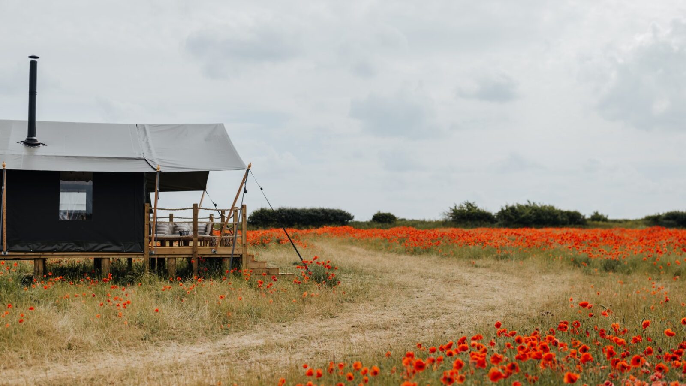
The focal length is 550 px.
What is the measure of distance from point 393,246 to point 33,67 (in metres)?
12.8

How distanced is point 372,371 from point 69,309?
7346mm

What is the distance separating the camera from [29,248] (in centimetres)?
1288

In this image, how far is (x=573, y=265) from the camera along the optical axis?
16047mm

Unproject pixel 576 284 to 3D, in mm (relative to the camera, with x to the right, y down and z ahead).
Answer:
(5580, 2182, 13234)

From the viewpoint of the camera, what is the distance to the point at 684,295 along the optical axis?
11367mm

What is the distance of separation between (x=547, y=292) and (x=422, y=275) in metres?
3.56

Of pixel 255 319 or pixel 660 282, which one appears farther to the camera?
pixel 660 282

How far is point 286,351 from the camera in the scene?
7.57 metres

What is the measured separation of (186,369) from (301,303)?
149 inches

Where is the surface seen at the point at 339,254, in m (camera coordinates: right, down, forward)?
(-0.11, 2.01, 18.19)

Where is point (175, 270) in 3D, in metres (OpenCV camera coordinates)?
(-3.98, 1.85, 13.13)

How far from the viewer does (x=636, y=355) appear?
4.35 metres

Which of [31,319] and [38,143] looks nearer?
[31,319]

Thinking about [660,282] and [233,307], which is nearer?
[233,307]

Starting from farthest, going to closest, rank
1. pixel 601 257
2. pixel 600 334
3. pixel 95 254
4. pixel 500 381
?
1. pixel 601 257
2. pixel 95 254
3. pixel 600 334
4. pixel 500 381

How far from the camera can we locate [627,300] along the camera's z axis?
971cm

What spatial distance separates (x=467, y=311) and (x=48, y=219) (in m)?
9.75

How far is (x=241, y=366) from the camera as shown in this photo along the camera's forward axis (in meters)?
6.87

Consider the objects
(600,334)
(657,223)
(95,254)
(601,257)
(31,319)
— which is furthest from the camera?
(657,223)

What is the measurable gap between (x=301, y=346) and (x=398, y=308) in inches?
135

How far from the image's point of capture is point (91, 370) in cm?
682

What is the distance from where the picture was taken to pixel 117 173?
43.9ft
